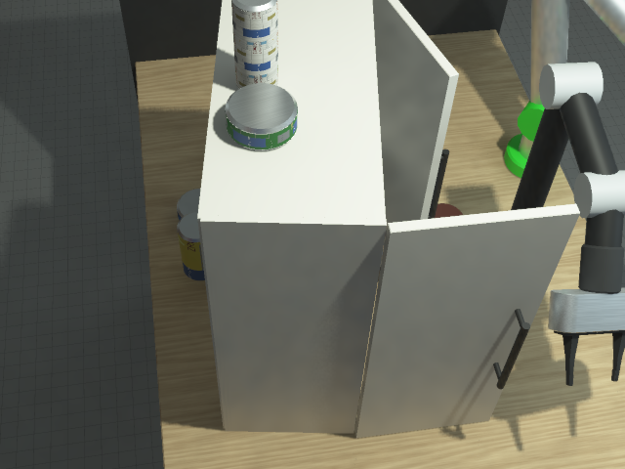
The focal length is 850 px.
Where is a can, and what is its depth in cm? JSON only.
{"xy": [261, 116], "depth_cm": 98.5}
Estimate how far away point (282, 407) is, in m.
1.287
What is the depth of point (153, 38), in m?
1.839
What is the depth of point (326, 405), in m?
1.278
